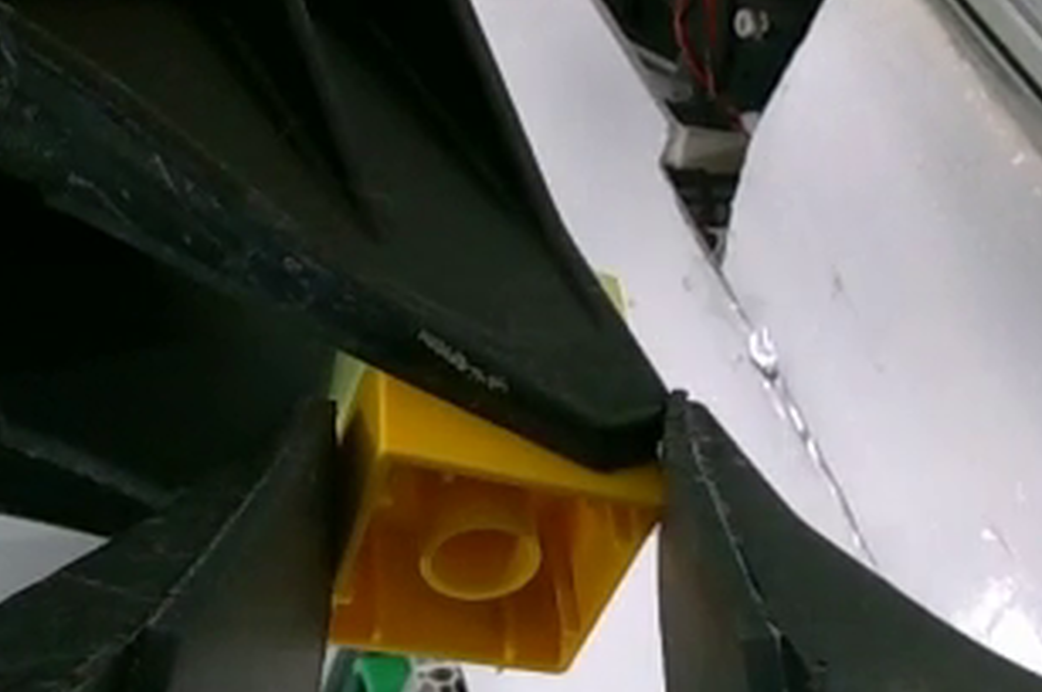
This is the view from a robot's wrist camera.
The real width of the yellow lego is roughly three centimetres.
